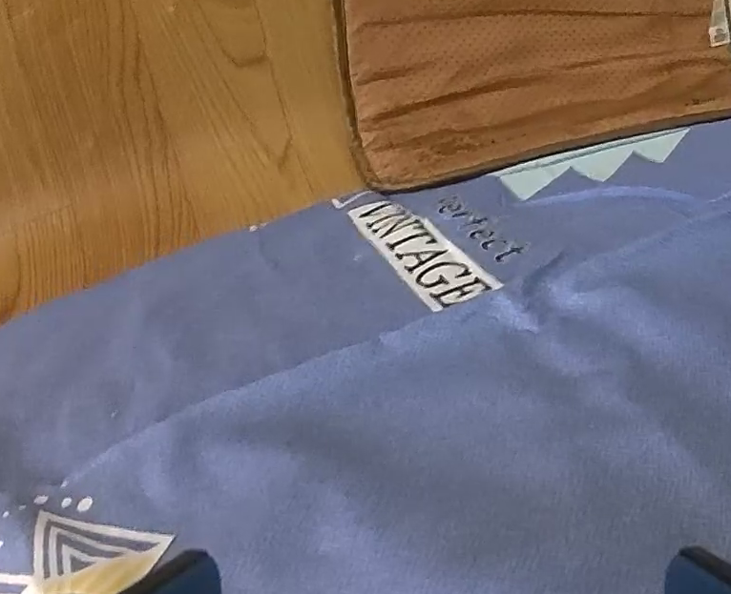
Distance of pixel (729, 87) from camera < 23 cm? no
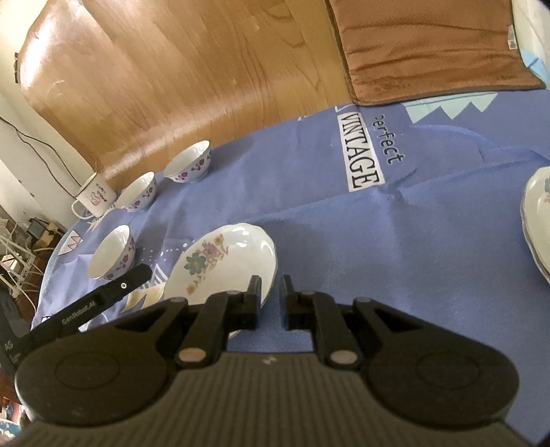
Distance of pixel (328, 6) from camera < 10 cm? no
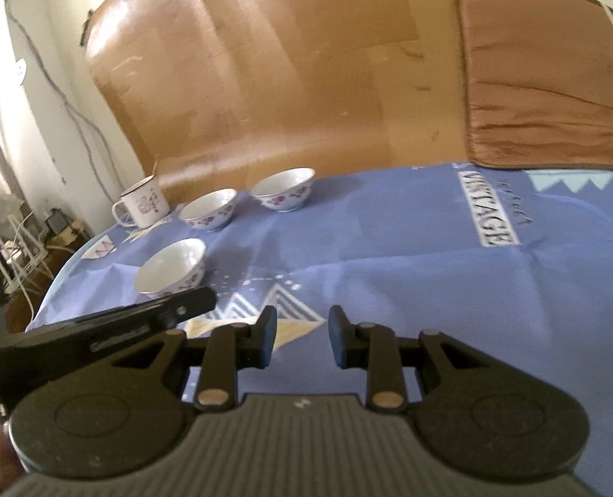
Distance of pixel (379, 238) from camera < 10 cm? no
